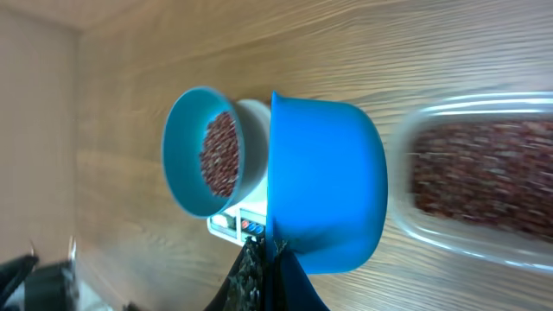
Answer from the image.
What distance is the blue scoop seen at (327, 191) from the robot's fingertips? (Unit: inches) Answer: Close to 1.2 inches.
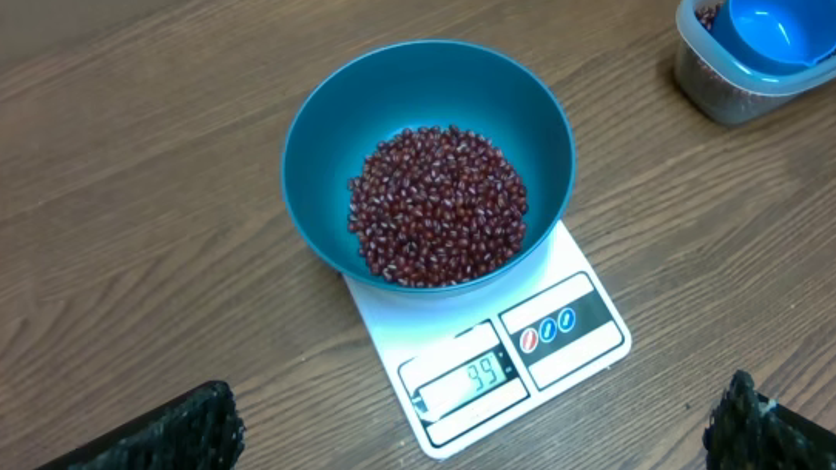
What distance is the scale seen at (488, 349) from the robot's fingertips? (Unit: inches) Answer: Close to 9.2 inches.
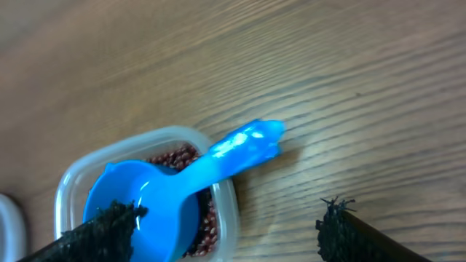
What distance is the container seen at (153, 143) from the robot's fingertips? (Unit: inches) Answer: Close to 4.6 inches.
